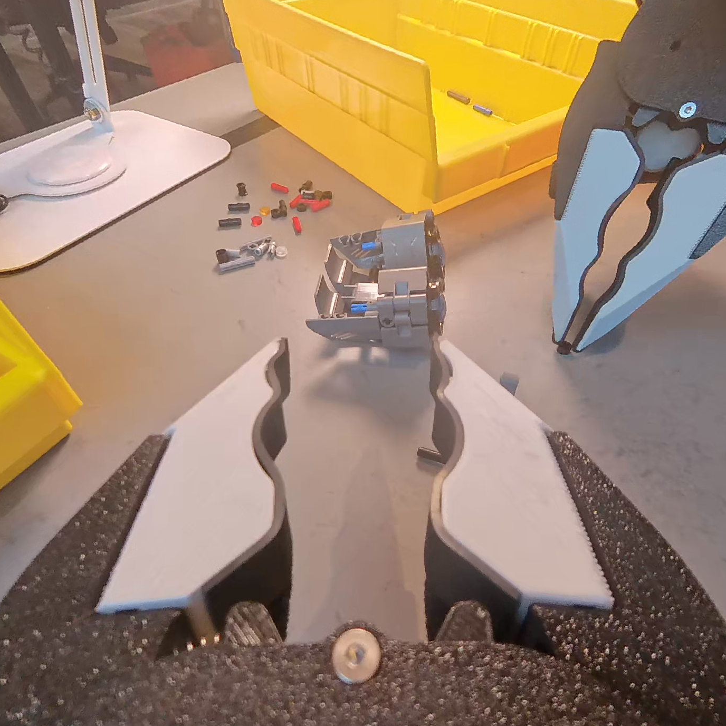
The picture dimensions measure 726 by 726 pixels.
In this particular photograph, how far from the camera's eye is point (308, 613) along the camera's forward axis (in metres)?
0.156

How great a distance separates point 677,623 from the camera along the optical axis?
5.7 cm

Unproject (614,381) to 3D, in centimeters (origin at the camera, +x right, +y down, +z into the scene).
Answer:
(13.6, 1.1, 22.6)

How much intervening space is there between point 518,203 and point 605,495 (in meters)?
0.314

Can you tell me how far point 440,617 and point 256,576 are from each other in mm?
115

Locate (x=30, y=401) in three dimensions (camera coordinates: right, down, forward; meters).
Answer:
(-0.128, 0.016, 0.166)

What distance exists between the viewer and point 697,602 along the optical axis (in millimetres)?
59

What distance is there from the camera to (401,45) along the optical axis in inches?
19.87

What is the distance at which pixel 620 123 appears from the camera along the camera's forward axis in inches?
7.64

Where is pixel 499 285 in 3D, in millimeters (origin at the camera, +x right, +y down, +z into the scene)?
(90, -48, 278)

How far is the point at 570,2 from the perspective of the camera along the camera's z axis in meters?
0.353

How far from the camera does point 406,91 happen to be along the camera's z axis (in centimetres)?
26.2

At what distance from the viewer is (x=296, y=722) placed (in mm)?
44

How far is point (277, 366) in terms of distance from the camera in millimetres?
124
